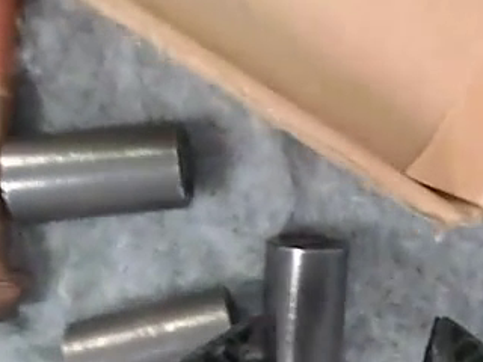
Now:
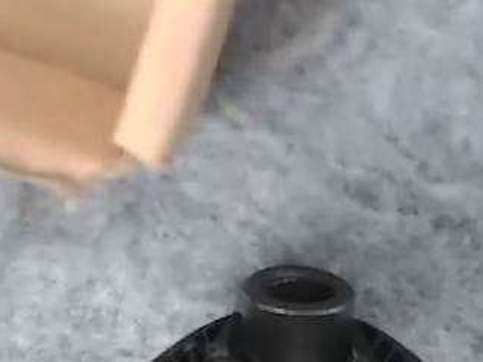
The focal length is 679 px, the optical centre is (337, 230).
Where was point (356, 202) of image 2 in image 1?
out of view
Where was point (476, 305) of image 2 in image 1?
out of view
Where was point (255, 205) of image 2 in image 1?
[447, 265]
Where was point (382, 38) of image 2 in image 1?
out of view
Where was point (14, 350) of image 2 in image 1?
hidden
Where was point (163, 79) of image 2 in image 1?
out of view
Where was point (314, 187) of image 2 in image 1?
out of view
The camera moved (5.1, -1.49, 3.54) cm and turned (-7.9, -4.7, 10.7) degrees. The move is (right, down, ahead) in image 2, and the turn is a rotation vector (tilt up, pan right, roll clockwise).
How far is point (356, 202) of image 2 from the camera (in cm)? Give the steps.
Same point in image 1: out of view, so can't triangulate
Depth ≈ 11.8 cm
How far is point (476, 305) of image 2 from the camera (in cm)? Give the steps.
Same point in image 1: out of view, so can't triangulate
Depth ≈ 12.4 cm
